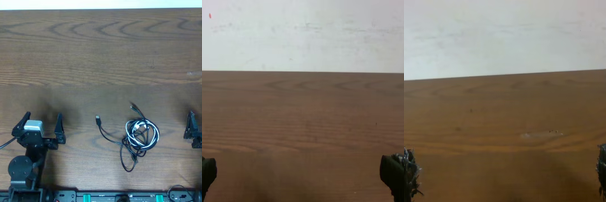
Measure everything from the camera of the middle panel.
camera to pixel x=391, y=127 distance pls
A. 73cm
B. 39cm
B
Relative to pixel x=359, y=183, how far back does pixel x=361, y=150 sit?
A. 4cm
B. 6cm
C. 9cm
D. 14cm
B
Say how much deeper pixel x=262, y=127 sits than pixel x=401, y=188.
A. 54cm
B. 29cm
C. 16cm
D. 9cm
B
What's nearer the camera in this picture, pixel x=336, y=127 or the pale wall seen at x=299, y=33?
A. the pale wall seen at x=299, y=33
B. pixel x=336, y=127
B
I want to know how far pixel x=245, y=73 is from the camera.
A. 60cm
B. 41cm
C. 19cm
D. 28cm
A
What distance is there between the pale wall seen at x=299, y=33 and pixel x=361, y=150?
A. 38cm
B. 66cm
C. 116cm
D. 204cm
A
